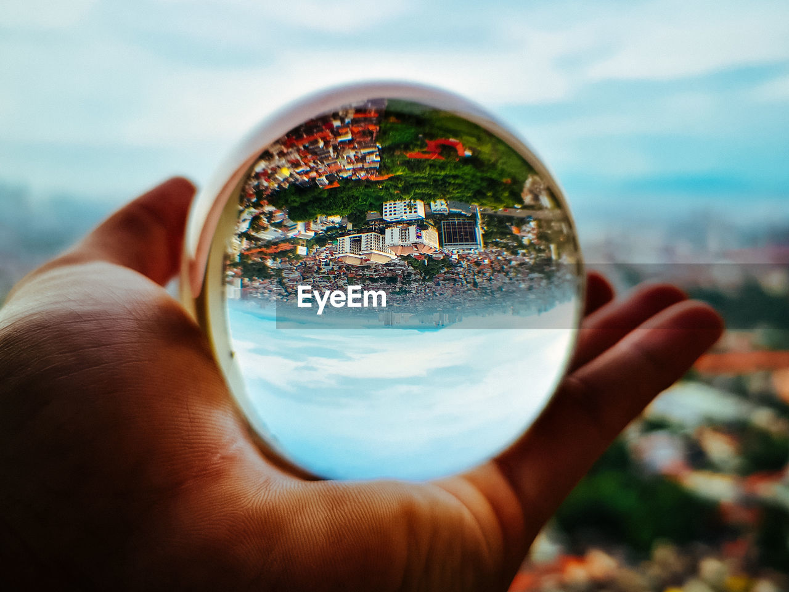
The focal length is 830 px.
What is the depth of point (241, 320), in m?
0.173
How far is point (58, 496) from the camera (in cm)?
16.9
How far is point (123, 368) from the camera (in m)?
0.182
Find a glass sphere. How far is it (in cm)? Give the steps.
Pixel: (386, 283)
Edges: (333, 94), (444, 473)
Size in the image = √((444 − 333)² + (473 − 94)²) = 395 px
Real size ≈ 8.0 cm
Depth = focal length × real size / size in the image = 830 × 8.0 / 395 = 16.8 cm
